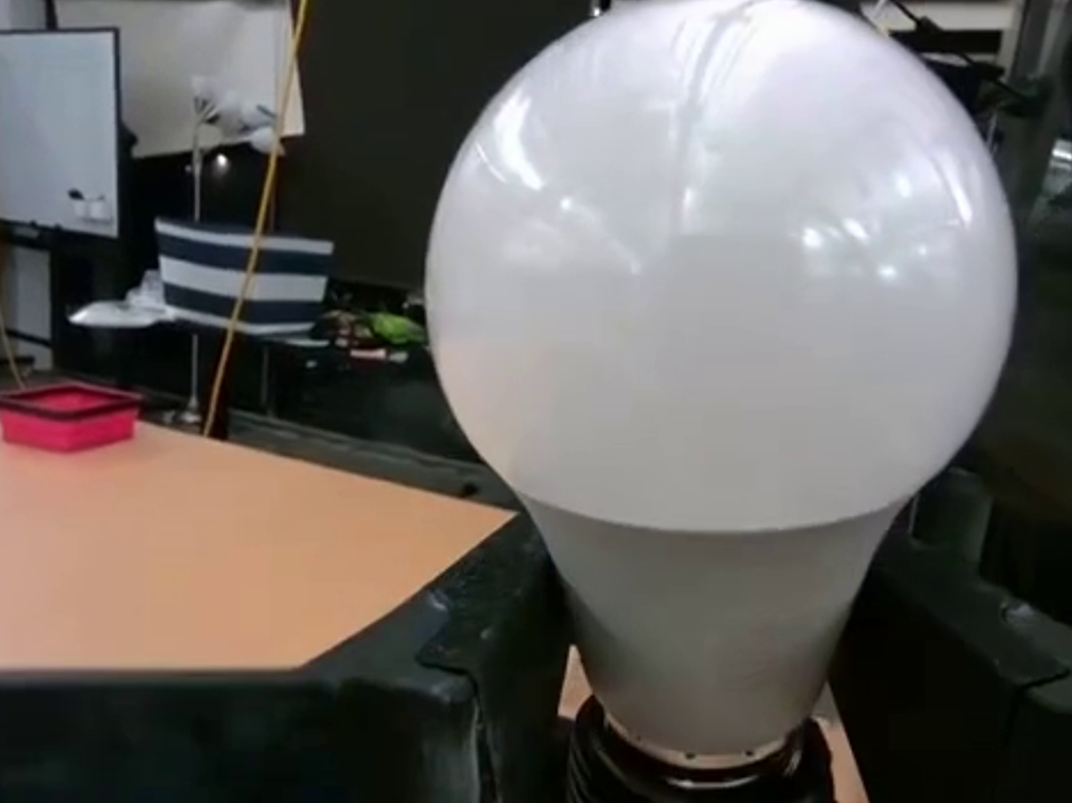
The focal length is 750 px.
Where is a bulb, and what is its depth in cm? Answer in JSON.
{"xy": [719, 267], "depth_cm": 5.7}
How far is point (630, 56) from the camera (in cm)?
6.1
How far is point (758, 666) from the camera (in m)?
0.076
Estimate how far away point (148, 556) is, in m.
0.595
